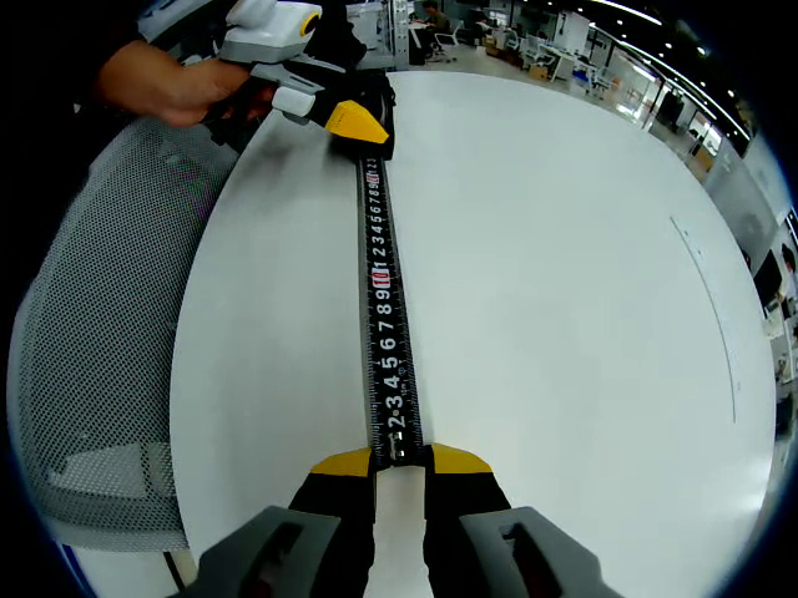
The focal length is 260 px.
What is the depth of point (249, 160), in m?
0.226
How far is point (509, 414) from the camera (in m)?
0.128
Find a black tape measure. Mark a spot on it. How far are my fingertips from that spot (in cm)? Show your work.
Where the fingertips would meet: pixel (411, 436), depth ≈ 12.5 cm
Black tape measure: pixel (394, 420), depth ≈ 11.0 cm
Forward = object depth − fingertip depth = 11.0 − 12.5 = -1.5 cm
Right of the fingertips ≈ -0.8 cm
Down from the fingertips ≈ -1.6 cm
Distance = √(forward² + right² + down²) = √((-1.5)² + (-0.8)² + (-1.6)²) = 2.3 cm
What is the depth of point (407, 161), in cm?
20.2
